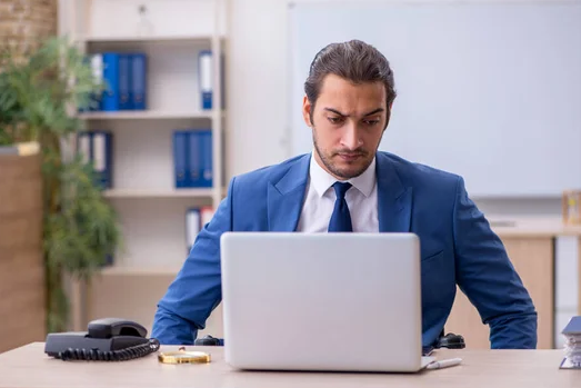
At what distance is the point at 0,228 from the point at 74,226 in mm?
546

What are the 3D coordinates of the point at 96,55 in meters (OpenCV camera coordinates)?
(-1.09, -0.78, 5.95)

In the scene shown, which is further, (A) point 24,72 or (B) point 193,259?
(A) point 24,72

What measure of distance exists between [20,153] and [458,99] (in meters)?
2.42

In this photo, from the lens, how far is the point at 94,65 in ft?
19.5

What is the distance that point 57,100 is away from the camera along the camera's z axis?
5.71 m

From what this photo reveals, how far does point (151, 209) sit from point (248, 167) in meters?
0.65

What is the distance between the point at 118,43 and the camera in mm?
6268

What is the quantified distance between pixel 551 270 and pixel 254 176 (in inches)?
111

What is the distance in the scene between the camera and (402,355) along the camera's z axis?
2.02 metres

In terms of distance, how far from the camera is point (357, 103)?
2609 millimetres

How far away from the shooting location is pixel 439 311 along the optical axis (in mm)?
2700

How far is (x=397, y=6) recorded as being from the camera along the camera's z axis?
5.98 meters

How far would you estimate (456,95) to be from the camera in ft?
19.7

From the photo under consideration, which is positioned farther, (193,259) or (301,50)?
(301,50)

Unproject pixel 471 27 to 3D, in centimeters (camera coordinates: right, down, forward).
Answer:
(102, -94, 596)

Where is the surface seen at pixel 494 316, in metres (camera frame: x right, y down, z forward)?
(0.53, 0.32, 2.73)

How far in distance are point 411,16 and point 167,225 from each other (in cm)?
189

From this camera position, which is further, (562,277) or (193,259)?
(562,277)

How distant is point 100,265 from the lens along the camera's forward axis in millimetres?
5776

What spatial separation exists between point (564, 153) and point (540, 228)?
811mm
